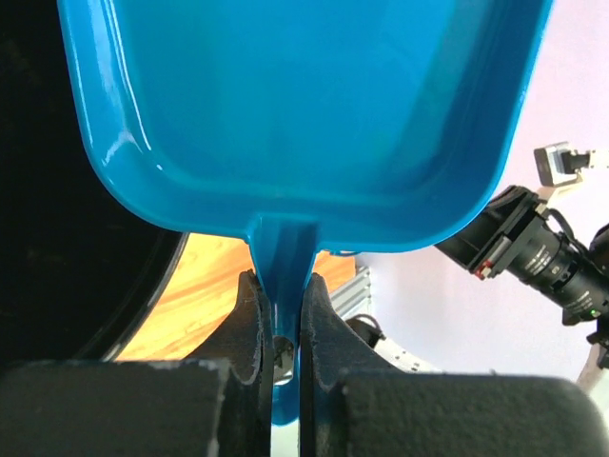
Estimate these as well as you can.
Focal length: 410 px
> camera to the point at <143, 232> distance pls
About 7.2 in.
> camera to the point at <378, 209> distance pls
About 5.1 in.
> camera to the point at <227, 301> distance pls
About 23.3 in.
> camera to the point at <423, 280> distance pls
About 36.4 in.
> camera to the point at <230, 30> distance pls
About 4.5 in.
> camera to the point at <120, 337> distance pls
About 6.1 in.
